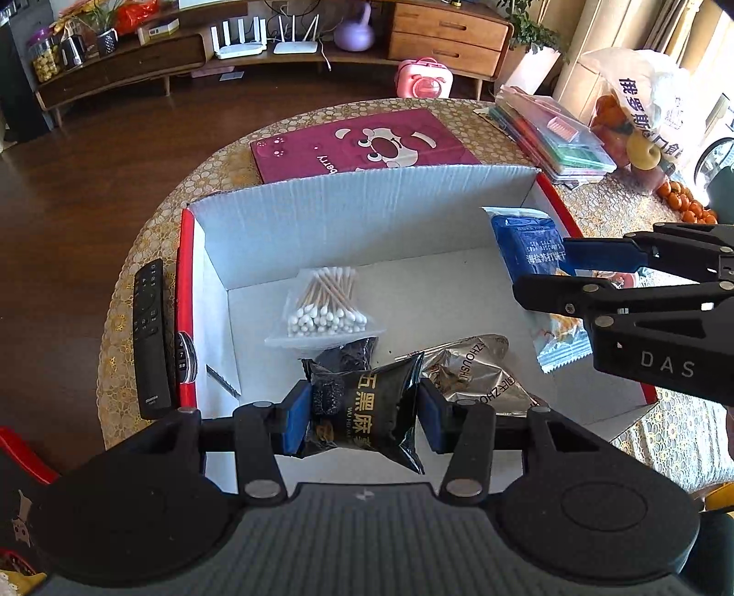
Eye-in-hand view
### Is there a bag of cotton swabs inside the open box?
Yes, there is

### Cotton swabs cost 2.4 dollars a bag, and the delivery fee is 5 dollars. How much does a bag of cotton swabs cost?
2.4 dollars

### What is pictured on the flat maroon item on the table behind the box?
A cartoon bear face

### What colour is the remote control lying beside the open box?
Black

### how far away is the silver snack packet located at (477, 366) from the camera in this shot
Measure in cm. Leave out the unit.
22.7

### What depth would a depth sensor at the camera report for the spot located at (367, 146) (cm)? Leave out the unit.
37.5

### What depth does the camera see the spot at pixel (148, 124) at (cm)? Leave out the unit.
118.8

